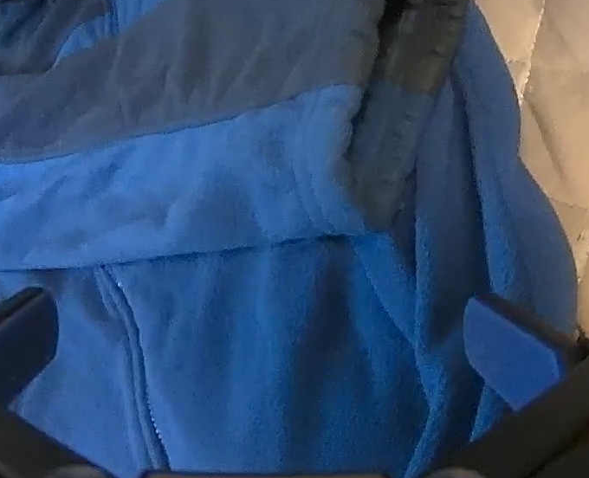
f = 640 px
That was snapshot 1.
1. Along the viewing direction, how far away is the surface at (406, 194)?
21.5 cm
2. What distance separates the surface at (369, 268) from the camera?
22.4 cm
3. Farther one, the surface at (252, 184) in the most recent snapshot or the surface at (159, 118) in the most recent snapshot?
the surface at (159, 118) in the most recent snapshot
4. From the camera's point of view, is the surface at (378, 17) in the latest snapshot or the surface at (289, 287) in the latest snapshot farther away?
the surface at (289, 287) in the latest snapshot
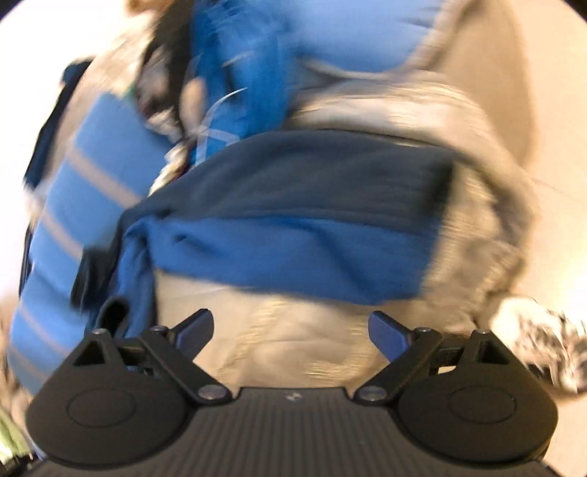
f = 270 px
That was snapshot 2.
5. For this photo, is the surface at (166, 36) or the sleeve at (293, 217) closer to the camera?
the sleeve at (293, 217)
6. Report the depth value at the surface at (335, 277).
18.2 cm
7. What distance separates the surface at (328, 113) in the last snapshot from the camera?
24.3 cm
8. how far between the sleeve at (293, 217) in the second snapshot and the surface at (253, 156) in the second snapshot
9.6 cm
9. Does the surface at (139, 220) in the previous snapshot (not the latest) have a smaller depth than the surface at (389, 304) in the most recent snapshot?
no
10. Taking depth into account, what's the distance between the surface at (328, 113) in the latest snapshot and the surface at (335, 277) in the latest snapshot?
16.3 cm
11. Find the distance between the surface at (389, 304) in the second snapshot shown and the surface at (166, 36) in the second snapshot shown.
59.9 cm
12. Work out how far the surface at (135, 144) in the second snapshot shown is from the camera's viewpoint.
55.1 cm
